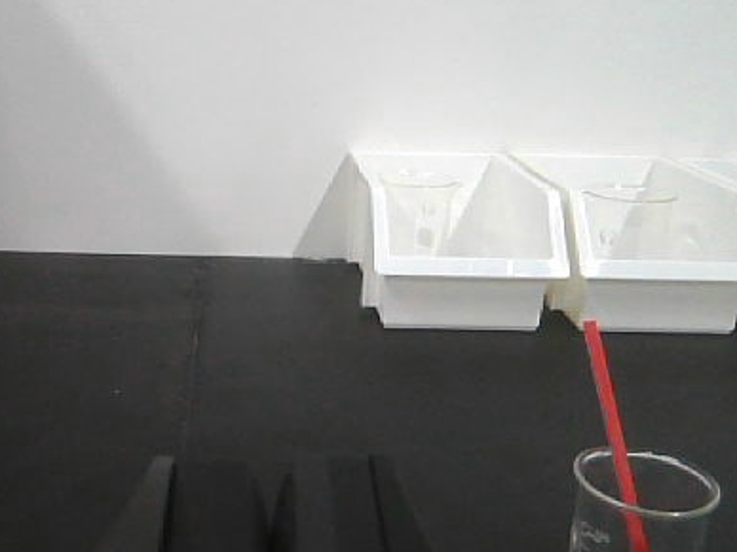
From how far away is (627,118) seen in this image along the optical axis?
96.8 centimetres

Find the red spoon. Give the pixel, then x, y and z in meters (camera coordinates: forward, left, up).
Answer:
(618, 450), at (0.441, -0.112, -0.080)

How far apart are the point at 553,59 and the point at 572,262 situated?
25.2cm

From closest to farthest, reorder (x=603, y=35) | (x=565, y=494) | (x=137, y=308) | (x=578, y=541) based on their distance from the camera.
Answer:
1. (x=578, y=541)
2. (x=565, y=494)
3. (x=137, y=308)
4. (x=603, y=35)

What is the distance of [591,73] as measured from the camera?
0.949 m

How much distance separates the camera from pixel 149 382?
641 millimetres

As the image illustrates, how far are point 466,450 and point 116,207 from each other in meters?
0.497

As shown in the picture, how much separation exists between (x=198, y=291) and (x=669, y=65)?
510 millimetres

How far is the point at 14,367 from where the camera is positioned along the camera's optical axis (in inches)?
25.57

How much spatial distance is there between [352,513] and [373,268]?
65.2cm

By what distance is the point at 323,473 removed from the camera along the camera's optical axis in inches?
4.29

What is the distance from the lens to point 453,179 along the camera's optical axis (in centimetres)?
94.2

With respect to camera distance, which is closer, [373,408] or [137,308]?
[373,408]

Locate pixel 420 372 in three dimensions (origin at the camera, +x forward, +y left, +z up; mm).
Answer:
(690, -38, -71)

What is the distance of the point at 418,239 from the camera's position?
3.000ft

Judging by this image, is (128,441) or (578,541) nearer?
(578,541)

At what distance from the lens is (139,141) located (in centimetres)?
90.8

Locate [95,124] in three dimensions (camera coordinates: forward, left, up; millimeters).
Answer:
(897, 266, 149)
